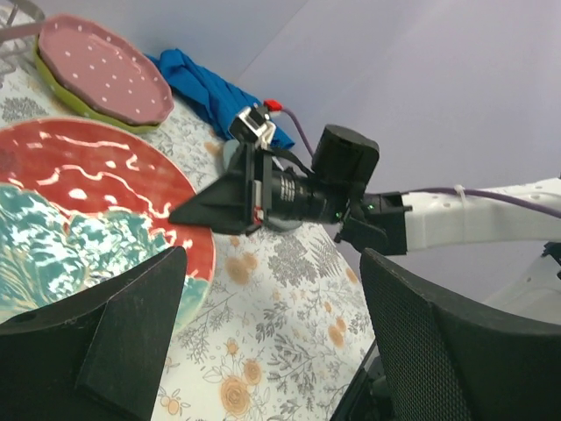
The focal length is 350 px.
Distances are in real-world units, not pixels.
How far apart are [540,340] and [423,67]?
0.812 meters

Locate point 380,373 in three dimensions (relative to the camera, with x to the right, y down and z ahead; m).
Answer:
(0.181, 0.269, 0.576)

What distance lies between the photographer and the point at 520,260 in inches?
26.55

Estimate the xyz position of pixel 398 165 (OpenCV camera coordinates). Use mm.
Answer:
(281, -109, 772)

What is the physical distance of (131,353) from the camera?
0.312 feet

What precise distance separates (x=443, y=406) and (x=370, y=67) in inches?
32.53

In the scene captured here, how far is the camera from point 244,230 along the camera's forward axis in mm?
376

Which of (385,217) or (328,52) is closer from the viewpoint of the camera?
(385,217)

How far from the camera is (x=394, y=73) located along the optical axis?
0.761m

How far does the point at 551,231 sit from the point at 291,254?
1.271 feet

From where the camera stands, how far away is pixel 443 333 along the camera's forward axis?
75 mm

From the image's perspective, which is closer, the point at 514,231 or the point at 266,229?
the point at 514,231

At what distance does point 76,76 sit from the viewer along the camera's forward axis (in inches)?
17.76

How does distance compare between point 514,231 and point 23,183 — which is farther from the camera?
point 514,231

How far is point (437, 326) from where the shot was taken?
77 mm

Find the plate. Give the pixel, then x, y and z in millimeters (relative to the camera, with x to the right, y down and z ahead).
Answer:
[88, 210], at (-162, -2, 299)

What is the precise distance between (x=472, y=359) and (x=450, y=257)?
0.757 m

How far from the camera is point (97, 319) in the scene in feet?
0.255
